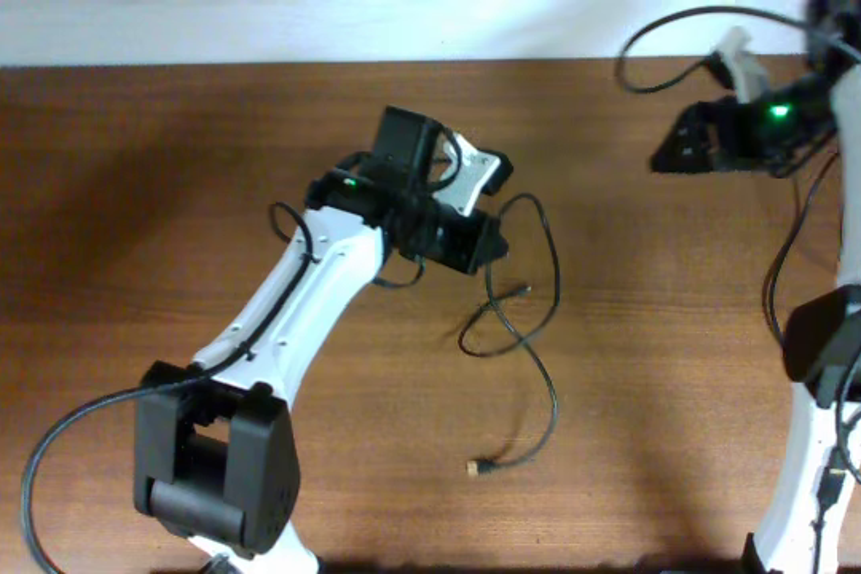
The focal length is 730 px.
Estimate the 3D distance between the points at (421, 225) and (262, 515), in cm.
31.6
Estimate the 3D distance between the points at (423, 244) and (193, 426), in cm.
27.9
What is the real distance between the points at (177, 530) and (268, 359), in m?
0.142
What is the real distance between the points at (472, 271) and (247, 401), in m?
0.320
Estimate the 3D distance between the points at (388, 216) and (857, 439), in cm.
42.7
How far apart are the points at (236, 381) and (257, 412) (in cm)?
2.9
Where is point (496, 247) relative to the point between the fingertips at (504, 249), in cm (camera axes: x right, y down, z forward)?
-0.9, -0.1, -1.0
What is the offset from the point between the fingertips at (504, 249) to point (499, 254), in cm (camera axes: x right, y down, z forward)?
-0.6, 0.6, -1.2
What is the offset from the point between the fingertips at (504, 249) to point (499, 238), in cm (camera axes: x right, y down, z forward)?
-0.6, -1.1, -2.4
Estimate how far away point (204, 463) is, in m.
0.482
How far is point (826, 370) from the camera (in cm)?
57.4
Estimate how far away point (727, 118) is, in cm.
69.2
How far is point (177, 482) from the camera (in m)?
0.470
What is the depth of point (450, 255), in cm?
73.9
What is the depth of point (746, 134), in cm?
70.2
